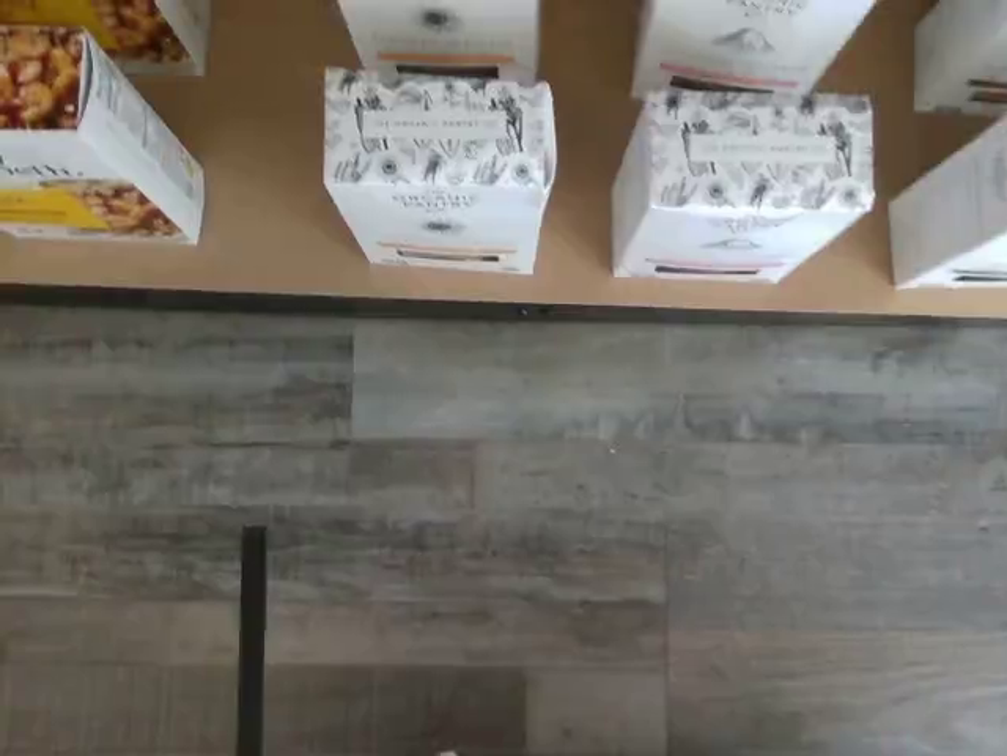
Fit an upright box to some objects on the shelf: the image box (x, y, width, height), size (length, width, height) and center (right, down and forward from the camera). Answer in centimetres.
white patterned box: [324, 69, 233, 205], [12.2, 6.5, 19.1], [-3.5, -11.7, 60.0] cm
white patterned box: [614, 90, 261, 194], [12.5, 6.7, 18.4], [13.6, -10.8, 60.3] cm

